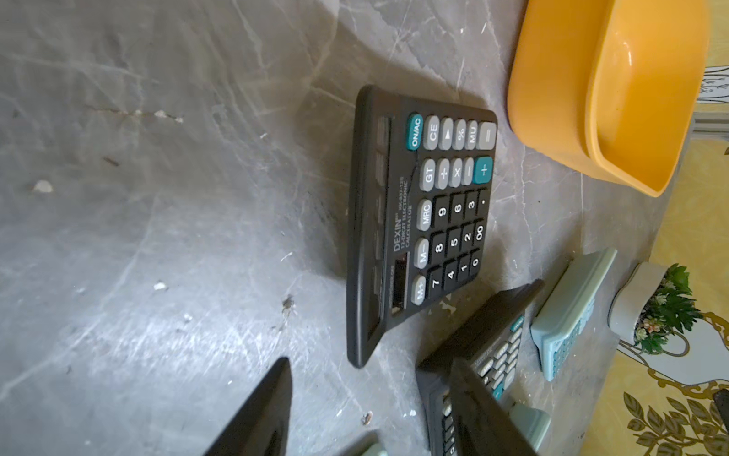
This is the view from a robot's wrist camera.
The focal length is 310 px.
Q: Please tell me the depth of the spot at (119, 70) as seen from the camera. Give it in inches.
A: The camera is 4.1 inches from the spot at (119, 70).
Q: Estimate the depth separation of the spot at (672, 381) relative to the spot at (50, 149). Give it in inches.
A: It's 20.3 inches farther away.
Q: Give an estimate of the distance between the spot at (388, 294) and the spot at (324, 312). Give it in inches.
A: 1.7 inches
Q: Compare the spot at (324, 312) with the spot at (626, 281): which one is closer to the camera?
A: the spot at (324, 312)
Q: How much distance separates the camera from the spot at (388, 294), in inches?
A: It's about 6.6 inches away.
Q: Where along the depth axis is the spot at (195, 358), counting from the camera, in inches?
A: Approximately 5.8 inches.
